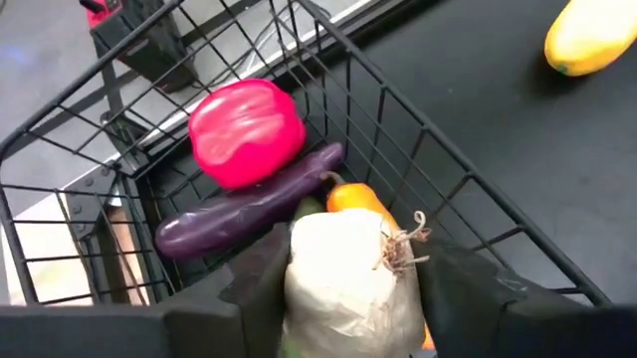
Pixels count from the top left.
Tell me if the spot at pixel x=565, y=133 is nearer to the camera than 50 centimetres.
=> Yes
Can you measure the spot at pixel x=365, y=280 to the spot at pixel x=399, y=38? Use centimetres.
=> 27.0 centimetres
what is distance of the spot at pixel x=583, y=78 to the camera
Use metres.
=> 0.245 metres
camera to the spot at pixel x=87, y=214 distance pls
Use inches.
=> 12.0 inches
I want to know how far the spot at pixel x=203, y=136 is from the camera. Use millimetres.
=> 227 millimetres
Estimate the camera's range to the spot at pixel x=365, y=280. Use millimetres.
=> 81 millimetres
